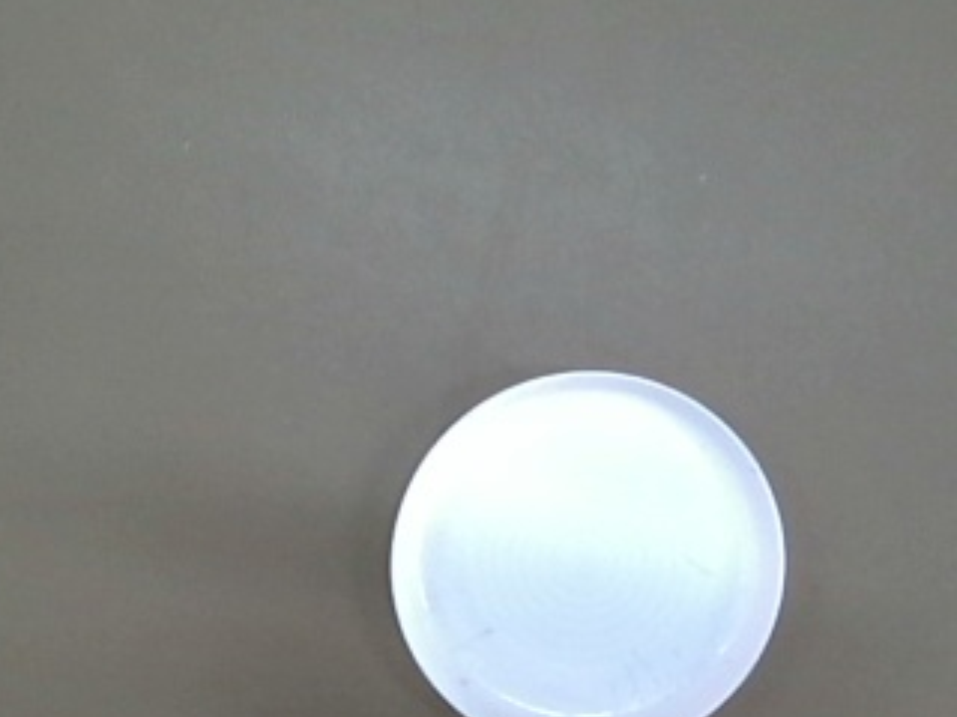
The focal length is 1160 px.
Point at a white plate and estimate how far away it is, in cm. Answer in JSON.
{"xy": [587, 548], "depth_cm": 55.7}
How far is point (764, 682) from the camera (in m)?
0.570
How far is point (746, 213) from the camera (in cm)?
53.7
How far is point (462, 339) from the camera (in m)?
0.550
